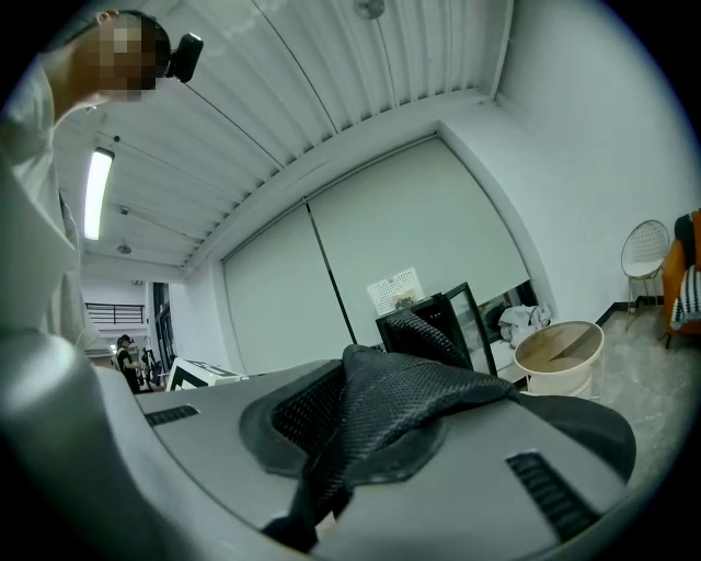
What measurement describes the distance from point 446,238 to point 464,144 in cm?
98.4

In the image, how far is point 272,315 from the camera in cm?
187.1

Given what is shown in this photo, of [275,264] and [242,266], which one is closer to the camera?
[275,264]

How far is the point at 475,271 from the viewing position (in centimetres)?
122.2

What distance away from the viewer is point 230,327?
6.795 ft

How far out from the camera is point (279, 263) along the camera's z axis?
1902 mm

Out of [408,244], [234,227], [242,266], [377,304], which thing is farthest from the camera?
[242,266]

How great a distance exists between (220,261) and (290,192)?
168.3 cm

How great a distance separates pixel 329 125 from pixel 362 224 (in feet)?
3.663

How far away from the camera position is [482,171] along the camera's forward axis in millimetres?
1131

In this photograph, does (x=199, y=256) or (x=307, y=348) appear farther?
(x=199, y=256)

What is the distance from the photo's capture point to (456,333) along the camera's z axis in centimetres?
71.3

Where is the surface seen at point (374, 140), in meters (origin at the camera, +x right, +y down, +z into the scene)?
(0.270, -1.438, 1.446)

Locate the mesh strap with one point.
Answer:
[408,408]

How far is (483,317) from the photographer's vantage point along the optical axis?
145.1 cm

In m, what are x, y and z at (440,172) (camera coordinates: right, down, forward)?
(0.934, -1.060, 1.386)

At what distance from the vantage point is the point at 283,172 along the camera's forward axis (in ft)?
5.496

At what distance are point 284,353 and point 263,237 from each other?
1506 mm
